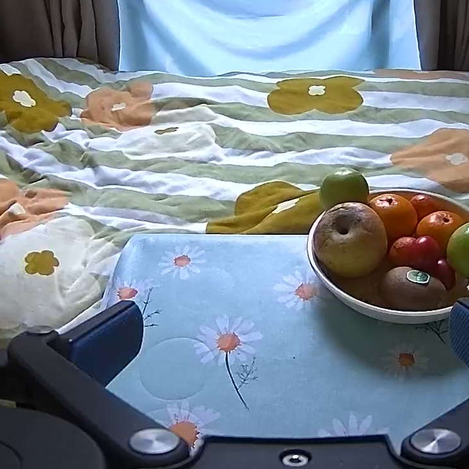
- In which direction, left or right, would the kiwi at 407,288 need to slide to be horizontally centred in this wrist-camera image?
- left
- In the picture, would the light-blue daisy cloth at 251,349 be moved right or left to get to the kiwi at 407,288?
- right
